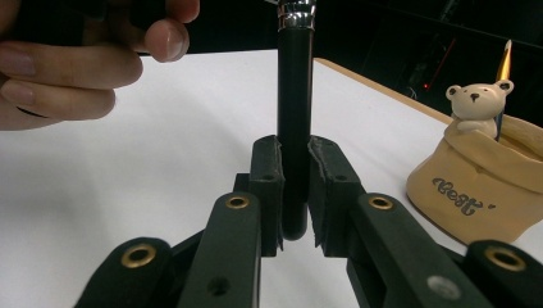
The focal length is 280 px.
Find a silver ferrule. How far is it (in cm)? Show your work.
Location: (296, 14)
Edge pixels: (278, 15), (314, 15)
Size in pixels = 314 - 278 = 36 px
Real size ≈ 1.0 cm
Depth = focal length · real size / size in pixels = 280 · 1.0 / 36 = 7.8 cm
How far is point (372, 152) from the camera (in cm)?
29.0
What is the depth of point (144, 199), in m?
0.189
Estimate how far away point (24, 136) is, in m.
0.222
